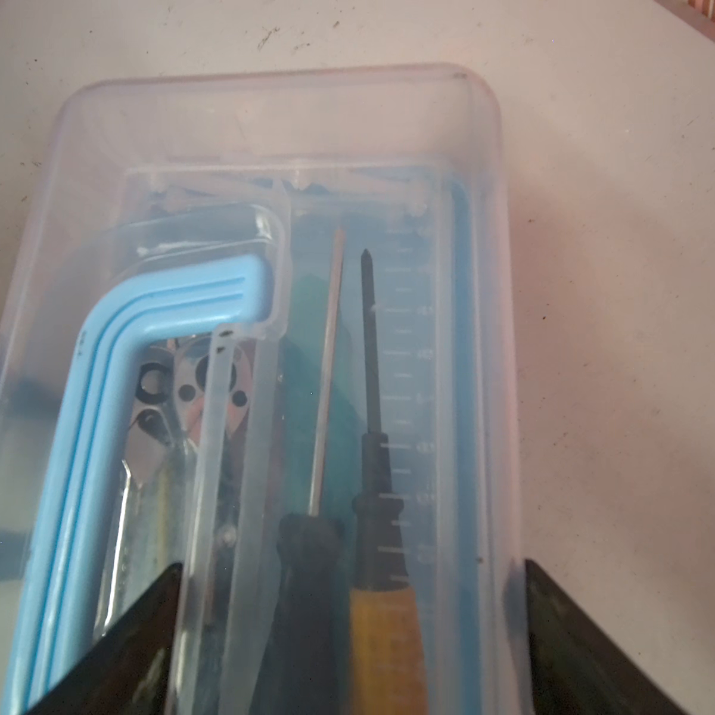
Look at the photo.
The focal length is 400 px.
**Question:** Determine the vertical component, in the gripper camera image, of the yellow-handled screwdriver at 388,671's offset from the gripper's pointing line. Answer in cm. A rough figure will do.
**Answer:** down by 3

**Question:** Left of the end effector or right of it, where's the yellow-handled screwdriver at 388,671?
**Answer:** right

